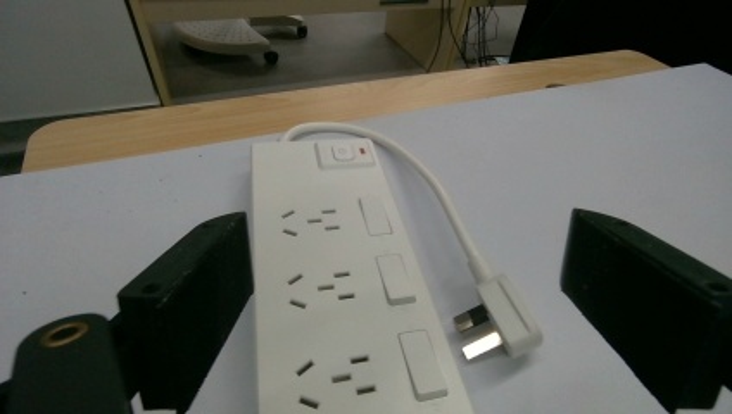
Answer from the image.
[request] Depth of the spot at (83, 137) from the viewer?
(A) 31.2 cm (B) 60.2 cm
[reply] A
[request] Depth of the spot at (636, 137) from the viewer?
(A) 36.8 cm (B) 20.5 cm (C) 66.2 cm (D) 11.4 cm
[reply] A
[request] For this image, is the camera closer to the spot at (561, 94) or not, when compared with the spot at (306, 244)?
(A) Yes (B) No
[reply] B
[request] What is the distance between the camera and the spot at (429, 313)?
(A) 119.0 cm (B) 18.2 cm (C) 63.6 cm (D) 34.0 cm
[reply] B
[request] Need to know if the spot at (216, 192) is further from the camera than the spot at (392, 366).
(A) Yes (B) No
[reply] A
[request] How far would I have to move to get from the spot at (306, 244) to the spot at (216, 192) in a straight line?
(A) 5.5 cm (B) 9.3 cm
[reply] B
